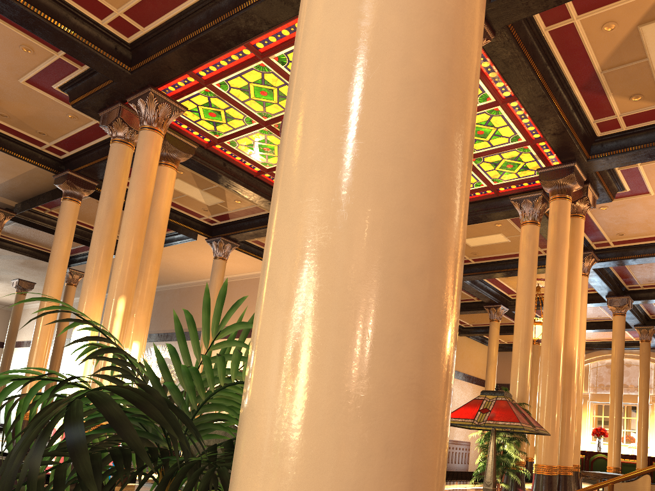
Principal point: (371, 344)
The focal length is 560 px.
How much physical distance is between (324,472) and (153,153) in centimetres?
888

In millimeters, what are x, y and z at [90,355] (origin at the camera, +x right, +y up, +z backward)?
(-644, -26, -1276)

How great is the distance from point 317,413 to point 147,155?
880cm

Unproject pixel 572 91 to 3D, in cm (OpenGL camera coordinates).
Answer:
(282, 360, -792)

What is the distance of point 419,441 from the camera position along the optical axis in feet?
2.65

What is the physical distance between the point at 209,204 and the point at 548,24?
8.92 metres

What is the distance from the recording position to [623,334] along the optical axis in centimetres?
1637

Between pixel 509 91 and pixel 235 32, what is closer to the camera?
pixel 235 32

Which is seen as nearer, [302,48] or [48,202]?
[302,48]

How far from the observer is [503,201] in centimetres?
1137

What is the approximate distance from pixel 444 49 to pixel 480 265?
49.8 feet

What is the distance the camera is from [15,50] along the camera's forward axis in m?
8.24

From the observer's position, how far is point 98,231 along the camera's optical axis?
866cm

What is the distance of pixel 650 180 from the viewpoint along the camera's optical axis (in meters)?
10.2

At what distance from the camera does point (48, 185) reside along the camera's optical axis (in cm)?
1344

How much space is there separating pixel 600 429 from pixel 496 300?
25.1 feet

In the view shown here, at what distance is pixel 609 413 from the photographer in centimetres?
1613

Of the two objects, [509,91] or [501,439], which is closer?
[509,91]

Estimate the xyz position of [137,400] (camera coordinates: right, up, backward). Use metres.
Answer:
(-0.42, -0.10, -1.00)

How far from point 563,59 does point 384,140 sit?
7.74 m

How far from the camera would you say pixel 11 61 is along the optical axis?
8508mm

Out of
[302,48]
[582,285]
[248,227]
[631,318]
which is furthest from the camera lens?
[631,318]

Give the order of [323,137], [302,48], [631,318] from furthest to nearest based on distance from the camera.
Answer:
[631,318] → [302,48] → [323,137]
